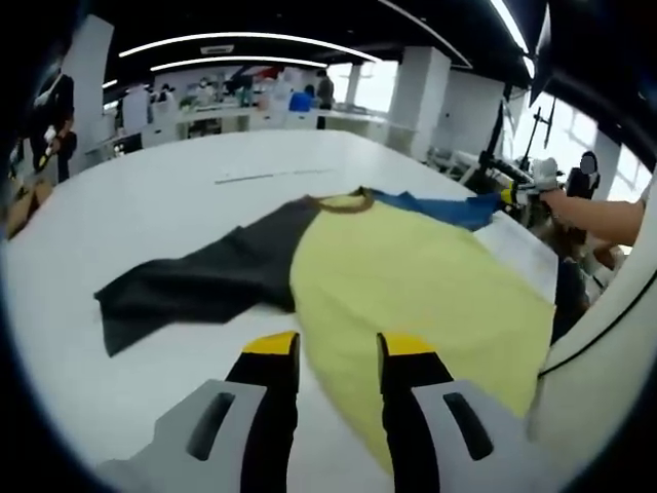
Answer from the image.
The picture puts the white table near 154,185 at a depth of 0.354 meters.
For the surface at 337,197 versus the garment near 411,277, the deeper object is the surface at 337,197.
The estimated depth of the brownish collar near 344,202 from the camera is 0.370 meters.
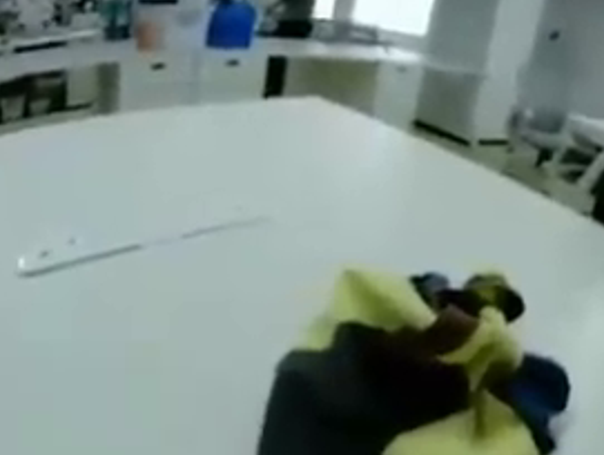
The picture puts the surface at 166,360 at a depth of 0.318 meters.
For the surface at 373,83 versus the surface at 195,380, the deeper object is the surface at 373,83.
The estimated depth of the surface at 299,317 from the camera is 0.372 meters.
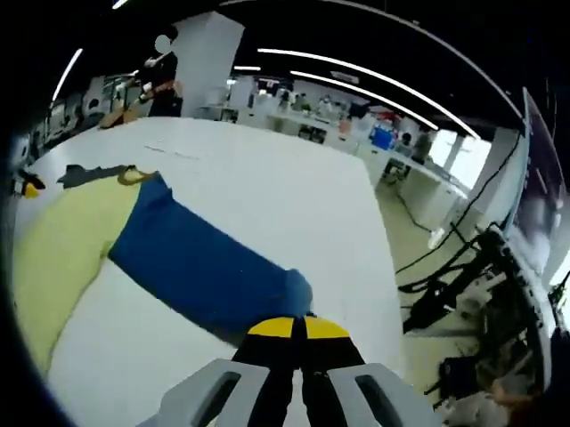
The picture puts the blue sleeve near 196,267 at a depth of 0.186 meters.
For the surface at 403,239 versus the surface at 287,322, the deeper object is the surface at 403,239.
The estimated depth of the surface at 311,82 from the camera is 4.426 meters.
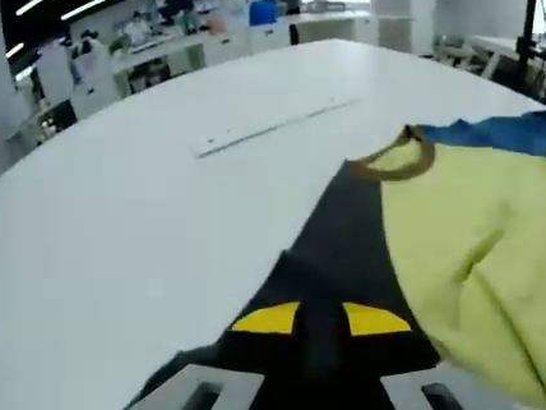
The picture puts the surface at 440,295 at a depth of 0.165 meters.
For the surface at 485,147 versus the surface at 158,150, the deeper object is the surface at 158,150.
The estimated depth of the smooth white table near 130,222 from the camera is 0.295 meters.
